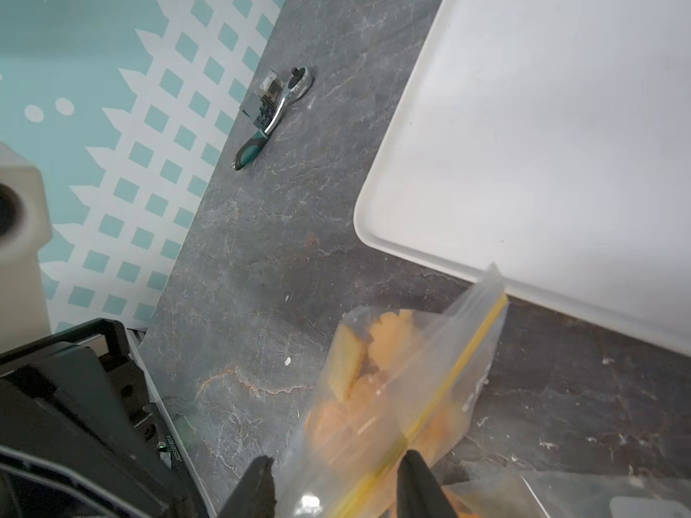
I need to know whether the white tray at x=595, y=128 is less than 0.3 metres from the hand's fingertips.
Yes.
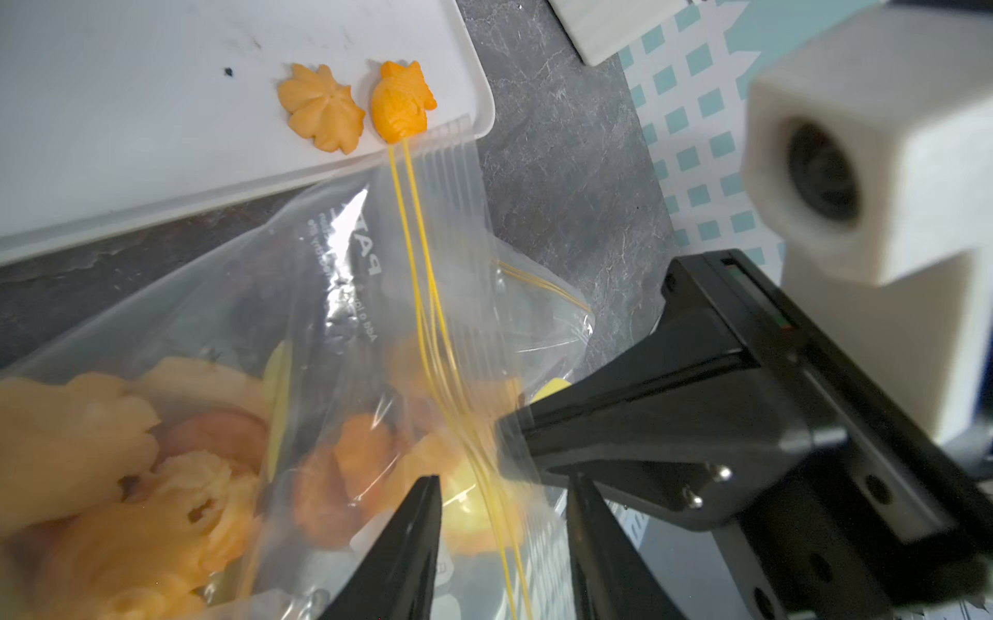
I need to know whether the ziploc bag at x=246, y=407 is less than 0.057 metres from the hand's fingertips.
No.
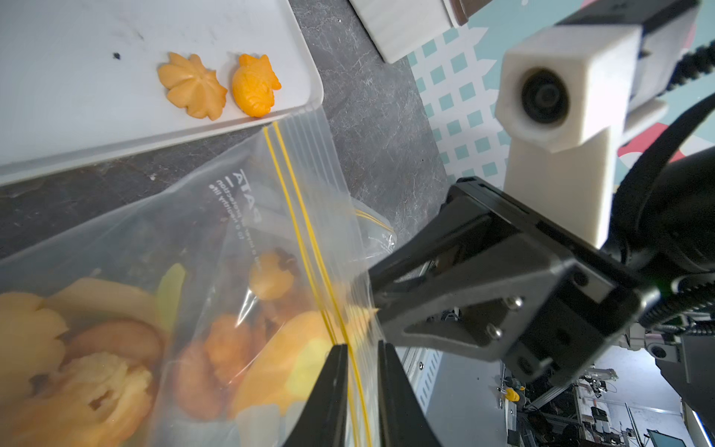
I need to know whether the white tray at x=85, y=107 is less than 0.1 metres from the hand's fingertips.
No.
